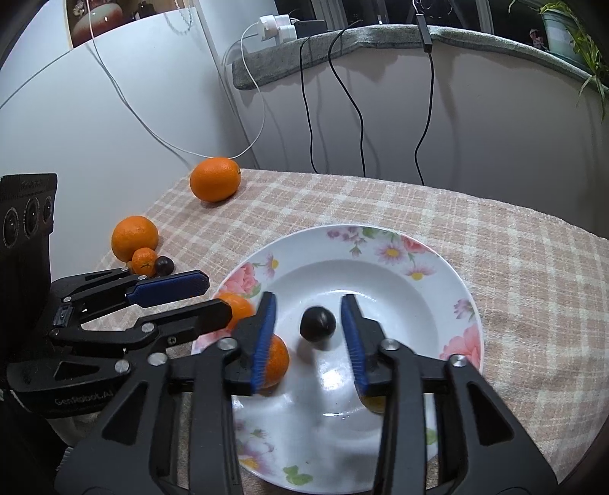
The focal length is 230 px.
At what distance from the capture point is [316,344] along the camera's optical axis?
0.15m

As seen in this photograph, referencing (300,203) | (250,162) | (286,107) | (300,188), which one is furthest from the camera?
(250,162)

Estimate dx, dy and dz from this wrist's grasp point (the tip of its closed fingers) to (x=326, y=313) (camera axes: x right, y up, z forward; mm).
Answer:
(11, -7, 7)

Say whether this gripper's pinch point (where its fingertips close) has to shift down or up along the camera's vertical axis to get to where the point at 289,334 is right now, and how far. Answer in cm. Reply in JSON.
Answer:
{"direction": "down", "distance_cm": 2.9}

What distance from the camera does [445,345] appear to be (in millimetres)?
107

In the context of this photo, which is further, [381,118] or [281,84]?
[281,84]

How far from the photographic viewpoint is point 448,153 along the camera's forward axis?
34.3 centimetres

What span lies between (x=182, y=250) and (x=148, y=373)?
0.777 ft

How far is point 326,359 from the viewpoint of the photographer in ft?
0.46

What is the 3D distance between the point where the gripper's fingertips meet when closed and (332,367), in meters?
0.05

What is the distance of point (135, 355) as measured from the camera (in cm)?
7.1

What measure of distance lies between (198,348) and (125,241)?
20.3cm

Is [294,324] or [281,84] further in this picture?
[281,84]

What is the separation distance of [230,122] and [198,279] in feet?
1.65

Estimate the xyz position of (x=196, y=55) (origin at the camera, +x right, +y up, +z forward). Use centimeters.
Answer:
(-24.9, 42.1, 36.3)

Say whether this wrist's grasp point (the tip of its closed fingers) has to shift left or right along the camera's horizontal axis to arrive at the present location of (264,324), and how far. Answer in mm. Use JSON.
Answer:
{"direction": "left", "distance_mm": 19}

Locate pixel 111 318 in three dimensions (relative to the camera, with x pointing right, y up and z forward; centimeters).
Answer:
(-24.7, -9.8, 20.8)

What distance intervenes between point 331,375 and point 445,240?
0.15m

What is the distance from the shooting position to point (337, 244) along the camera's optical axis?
17.7 cm

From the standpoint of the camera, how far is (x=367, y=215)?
0.23 meters

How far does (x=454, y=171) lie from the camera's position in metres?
0.36

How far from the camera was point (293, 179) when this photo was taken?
31.0cm

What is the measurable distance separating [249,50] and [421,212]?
0.56m

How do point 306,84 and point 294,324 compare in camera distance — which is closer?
point 294,324

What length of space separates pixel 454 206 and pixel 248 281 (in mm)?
211

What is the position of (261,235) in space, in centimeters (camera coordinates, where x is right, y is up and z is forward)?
(-4.8, 0.6, 24.6)

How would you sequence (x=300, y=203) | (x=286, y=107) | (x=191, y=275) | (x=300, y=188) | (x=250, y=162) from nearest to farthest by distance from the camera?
(x=191, y=275)
(x=300, y=203)
(x=300, y=188)
(x=286, y=107)
(x=250, y=162)
